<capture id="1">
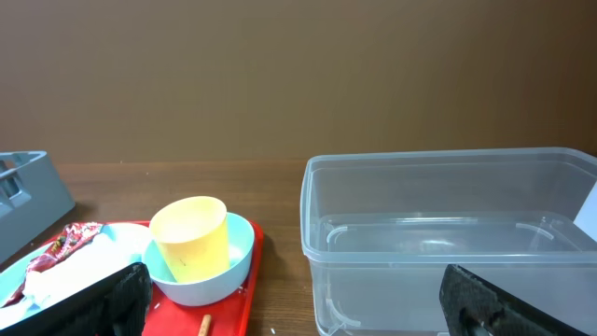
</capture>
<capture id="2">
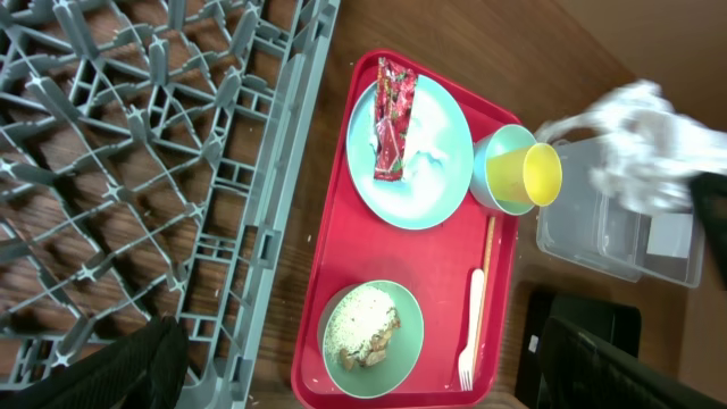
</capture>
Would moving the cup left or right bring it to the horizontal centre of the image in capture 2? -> left
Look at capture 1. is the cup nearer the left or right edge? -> left
